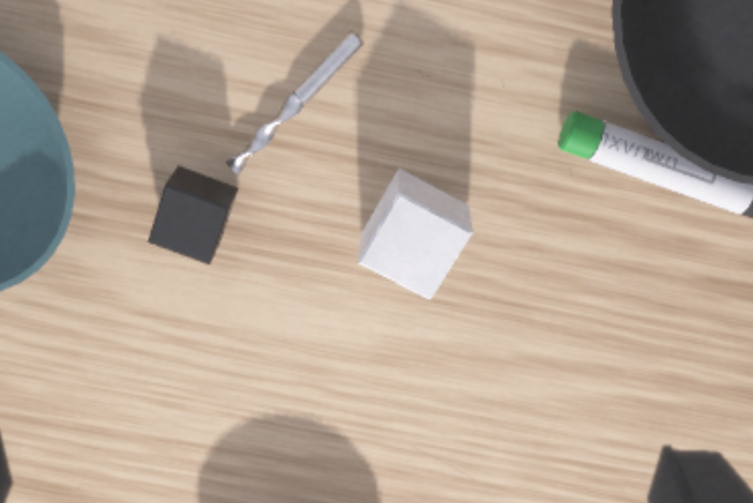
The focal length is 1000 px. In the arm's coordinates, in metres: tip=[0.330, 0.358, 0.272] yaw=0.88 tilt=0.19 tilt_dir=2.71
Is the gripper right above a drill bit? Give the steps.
Drill bit: pixel (300, 96)
Where the gripper would land: (381, 47)
Error right in the image ≈ -0.030 m
Error up in the image ≈ -0.018 m
Image right, in the arm's axes = (cos(yaw), sin(yaw)) = (cos(0.88), sin(0.88)) = (0.637, 0.771)
Image up, in the arm's axes = (-sin(yaw), cos(yaw)) = (-0.771, 0.637)
Move = error right × image right + error up × image up = -0.030 × (0.637, 0.771) + (-0.018) × (-0.771, 0.637) = (-0.005, -0.035) m
Target = tip + move = (0.330, 0.358) + (-0.005, -0.035) = (0.325, 0.323) m
Distance to move = √((-0.005)² + (-0.035)²) = 0.035 m
Lined up (within 0.02 m)? 0.035 ≥ 0.02, so no
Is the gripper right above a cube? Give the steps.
Cube: pixel (192, 214)
Where the gripper would land: (381, 47)
Error right in the image ≈ -0.070 m
Error up in the image ≈ -0.062 m
Image right, in the arm's axes = (cos(yaw), sin(yaw)) = (cos(0.88), sin(0.88)) = (0.637, 0.771)
Image up, in the arm's axes = (-sin(yaw), cos(yaw)) = (-0.771, 0.637)
Move = error right × image right + error up × image up = -0.070 × (0.637, 0.771) + (-0.062) × (-0.771, 0.637) = (0.003, -0.093) m
Target = tip + move = (0.330, 0.358) + (0.003, -0.093) = (0.333, 0.265) m
Distance to move = √(0.003² + (-0.093)²) = 0.093 m
Lined up (within 0.02 m)? 0.093 ≥ 0.02, so no
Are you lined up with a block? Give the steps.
Block: pixel (416, 235)
Where the gripper would land: (381, 47)
Error right in the image ≈ 0.017 m
Error up in the image ≈ -0.063 m
Image right, in the arm's axes = (cos(yaw), sin(yaw)) = (cos(0.88), sin(0.88)) = (0.637, 0.771)
Image up, in the arm's axes = (-sin(yaw), cos(yaw)) = (-0.771, 0.637)
Move = error right × image right + error up × image up = 0.017 × (0.637, 0.771) + (-0.063) × (-0.771, 0.637) = (0.059, -0.027) m
Target = tip + move = (0.330, 0.358) + (0.059, -0.027) = (0.389, 0.331) m
Distance to move = √(0.059² + (-0.027)²) = 0.065 m
Lined up (within 0.02 m)? 0.065 ≥ 0.02, so no
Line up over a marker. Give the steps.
Marker: pixel (694, 182)
Where the gripper would land: (381, 47)
Error right in the image ≈ 0.124 m
Error up in the image ≈ -0.043 m
Image right, in the arm's axes = (cos(yaw), sin(yaw)) = (cos(0.88), sin(0.88)) = (0.637, 0.771)
Image up, in the arm's axes = (-sin(yaw), cos(yaw)) = (-0.771, 0.637)
Move = error right × image right + error up × image up = 0.124 × (0.637, 0.771) + (-0.043) × (-0.771, 0.637) = (0.112, 0.068) m
Target = tip + move = (0.330, 0.358) + (0.112, 0.068) = (0.442, 0.426) m
Distance to move = √(0.112² + 0.068²) = 0.131 m
Lined up before the move (within 0.02 m)? 0.131 ≥ 0.02, so no
